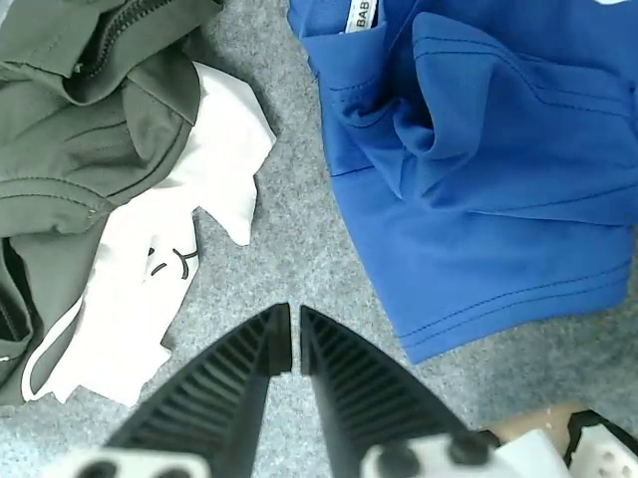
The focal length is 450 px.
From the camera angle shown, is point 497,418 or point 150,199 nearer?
point 150,199

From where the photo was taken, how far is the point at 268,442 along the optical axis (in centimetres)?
26.1

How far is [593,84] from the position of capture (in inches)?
7.78

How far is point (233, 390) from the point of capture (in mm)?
95

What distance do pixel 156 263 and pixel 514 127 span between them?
18.1 cm

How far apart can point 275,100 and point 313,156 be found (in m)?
0.03

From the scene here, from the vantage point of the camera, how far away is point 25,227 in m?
0.19

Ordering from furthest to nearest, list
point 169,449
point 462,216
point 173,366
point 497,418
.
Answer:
1. point 173,366
2. point 497,418
3. point 462,216
4. point 169,449

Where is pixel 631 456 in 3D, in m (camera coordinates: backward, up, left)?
(-0.217, -0.105, -0.153)

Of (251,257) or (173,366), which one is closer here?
(251,257)

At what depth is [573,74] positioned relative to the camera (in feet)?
0.65

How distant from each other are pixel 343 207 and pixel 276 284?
0.06 meters

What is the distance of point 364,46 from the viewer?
16.9 centimetres

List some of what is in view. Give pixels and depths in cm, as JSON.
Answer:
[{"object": "olive garment", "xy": [70, 129], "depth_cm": 18.8}, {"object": "white garment", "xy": [150, 269], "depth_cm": 22.8}, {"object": "blue shirt", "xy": [478, 169], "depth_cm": 19.6}]

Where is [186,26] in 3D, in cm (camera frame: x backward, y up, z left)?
(-18.8, 8.9, 5.4)

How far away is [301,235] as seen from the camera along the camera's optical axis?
236 mm

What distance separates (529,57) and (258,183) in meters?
0.14

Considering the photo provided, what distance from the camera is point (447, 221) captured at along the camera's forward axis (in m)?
0.22
